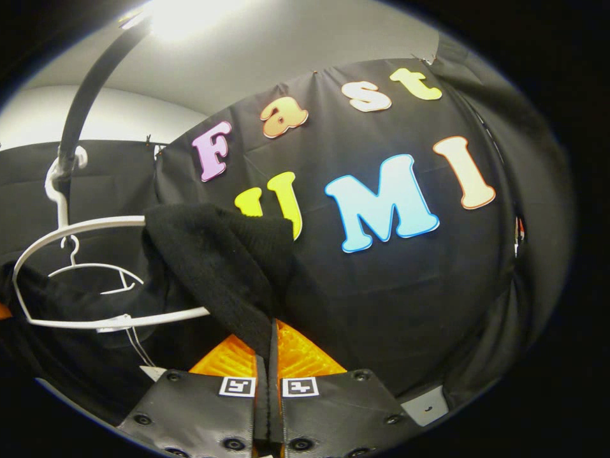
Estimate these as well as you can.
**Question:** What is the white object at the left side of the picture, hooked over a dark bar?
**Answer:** It is a white clothes hanger.

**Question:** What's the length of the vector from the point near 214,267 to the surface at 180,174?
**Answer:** 116.2 cm

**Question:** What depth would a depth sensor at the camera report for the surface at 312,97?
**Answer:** 78.8 cm

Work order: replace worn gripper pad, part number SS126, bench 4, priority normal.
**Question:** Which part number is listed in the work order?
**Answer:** SS126

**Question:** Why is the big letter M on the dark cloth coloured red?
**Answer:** The letter M is actually blue, not red.

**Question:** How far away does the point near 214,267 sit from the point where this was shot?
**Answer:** 12.0 cm

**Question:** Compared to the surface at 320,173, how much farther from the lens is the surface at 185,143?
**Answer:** 23.5 cm

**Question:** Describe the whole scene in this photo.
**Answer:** A fisheye view shows a gripper with orange fingertips holding a piece of black fabric near white hangers on a dark rail. Behind it, a black cloth backdrop carries colourful cut-out letters, and a bright light shines from above.

